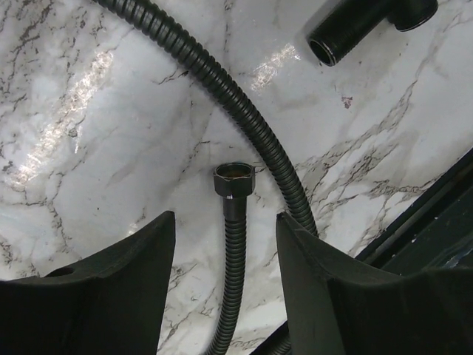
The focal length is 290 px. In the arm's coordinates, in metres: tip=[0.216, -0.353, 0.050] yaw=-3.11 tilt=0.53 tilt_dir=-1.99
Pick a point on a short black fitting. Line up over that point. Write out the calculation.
Short black fitting: pixel (352, 20)
Spot straight below the gripper: (214, 190)
Offset right in the picture ≈ 0.067 m
Offset up in the picture ≈ 0.092 m
Picture right, in the arm's axes = (cos(yaw), sin(yaw)) = (cos(-3.11), sin(-3.11)) = (-1.000, -0.032)
Picture up, in the arm's axes = (-sin(yaw), cos(yaw)) = (0.032, -1.000)
Move = offset right × picture right + offset up × picture up = 0.067 × (-1.000, -0.032) + 0.092 × (0.032, -1.000) = (-0.064, -0.094) m
New position = tip + move = (0.216, -0.353) + (-0.064, -0.094) = (0.152, -0.447) m
Distance to move = √((-0.064)² + (-0.094)²) = 0.114 m
Lined up already (within 0.02 m)? 0.114 ≥ 0.02, so no
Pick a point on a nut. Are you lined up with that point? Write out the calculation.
Nut: pixel (233, 177)
Spot straight below the gripper: (214, 190)
Offset right in the picture ≈ 0.007 m
Offset up in the picture ≈ 0.016 m
Picture right, in the arm's axes = (cos(yaw), sin(yaw)) = (cos(-3.11), sin(-3.11)) = (-1.000, -0.032)
Picture up, in the arm's axes = (-sin(yaw), cos(yaw)) = (0.032, -1.000)
Move = offset right × picture right + offset up × picture up = 0.007 × (-1.000, -0.032) + 0.016 × (0.032, -1.000) = (-0.006, -0.016) m
New position = tip + move = (0.216, -0.353) + (-0.006, -0.016) = (0.210, -0.369) m
Distance to move = √((-0.006)² + (-0.016)²) = 0.017 m
Lined up (within 0.02 m)? 0.017 < 0.02, so yes
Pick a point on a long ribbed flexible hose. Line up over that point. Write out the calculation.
Long ribbed flexible hose: pixel (142, 14)
Spot straight below the gripper: (214, 190)
Offset right in the picture ≈ -0.031 m
Offset up in the picture ≈ 0.093 m
Picture right, in the arm's axes = (cos(yaw), sin(yaw)) = (cos(-3.11), sin(-3.11)) = (-1.000, -0.032)
Picture up, in the arm's axes = (-sin(yaw), cos(yaw)) = (0.032, -1.000)
Move = offset right × picture right + offset up × picture up = -0.031 × (-1.000, -0.032) + 0.093 × (0.032, -1.000) = (0.034, -0.092) m
New position = tip + move = (0.216, -0.353) + (0.034, -0.092) = (0.250, -0.445) m
Distance to move = √(0.034² + (-0.092)²) = 0.098 m
Lined up already (within 0.02 m)? 0.098 ≥ 0.02, so no
